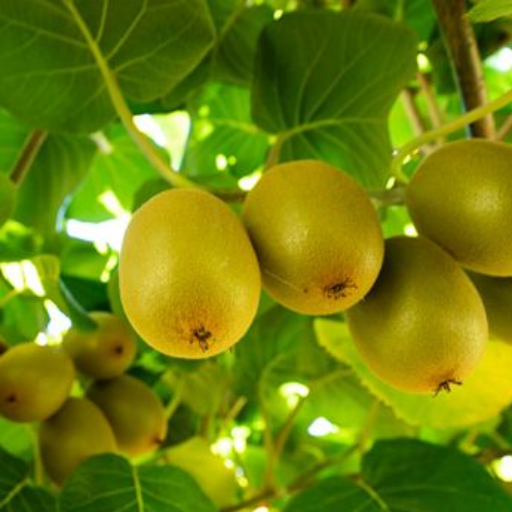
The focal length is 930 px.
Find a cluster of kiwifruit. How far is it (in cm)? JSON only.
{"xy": [399, 282], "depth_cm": 36.1}
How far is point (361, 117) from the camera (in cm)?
48.7
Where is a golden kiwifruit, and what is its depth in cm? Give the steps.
Pixel: (189, 275)
Edges: (174, 189), (204, 356)
Size in the image = √((204 − 174)² + (356 − 189)²) = 170 px
Real size ≈ 6.0 cm
Depth = focal length × real size ÷ size in the image = 930 × 6.0 ÷ 170 = 32.8 cm
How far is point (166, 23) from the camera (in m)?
0.441
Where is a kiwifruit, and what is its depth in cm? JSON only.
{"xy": [493, 207], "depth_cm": 34.5}
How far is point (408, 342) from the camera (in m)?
0.356
